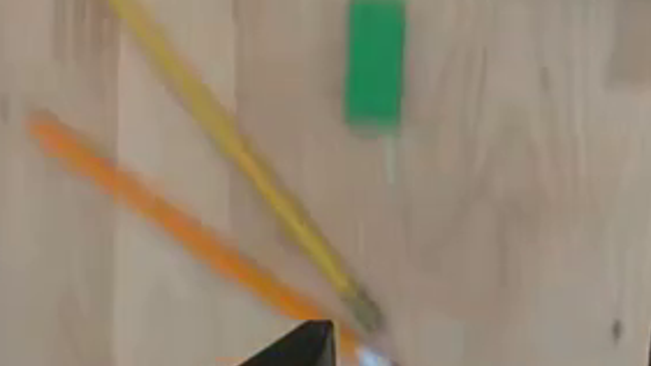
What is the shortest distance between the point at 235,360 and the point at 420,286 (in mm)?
82

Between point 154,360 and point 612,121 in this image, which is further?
point 154,360

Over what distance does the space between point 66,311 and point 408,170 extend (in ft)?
0.50

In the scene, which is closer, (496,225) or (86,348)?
(496,225)

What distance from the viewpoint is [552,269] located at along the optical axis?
27.8 cm

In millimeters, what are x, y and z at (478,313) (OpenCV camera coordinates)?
(60, 51, 285)

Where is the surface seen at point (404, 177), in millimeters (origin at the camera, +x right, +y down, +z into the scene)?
(31, -2, 287)

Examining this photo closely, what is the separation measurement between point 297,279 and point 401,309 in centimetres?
4.3

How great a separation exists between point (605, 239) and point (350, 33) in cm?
12.3

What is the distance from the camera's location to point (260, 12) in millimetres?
293

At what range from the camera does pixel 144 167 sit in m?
0.31

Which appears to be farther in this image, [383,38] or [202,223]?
[202,223]

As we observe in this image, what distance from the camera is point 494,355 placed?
0.936 feet

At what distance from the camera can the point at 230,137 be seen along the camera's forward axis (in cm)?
29.7

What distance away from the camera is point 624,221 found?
0.27m

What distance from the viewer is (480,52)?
277mm

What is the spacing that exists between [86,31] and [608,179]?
0.21 m

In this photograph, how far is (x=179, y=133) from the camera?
30.3cm

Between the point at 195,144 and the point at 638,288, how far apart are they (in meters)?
0.18

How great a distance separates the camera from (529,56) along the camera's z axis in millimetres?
274

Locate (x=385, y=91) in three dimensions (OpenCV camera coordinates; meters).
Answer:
(0.023, -0.033, 0.278)
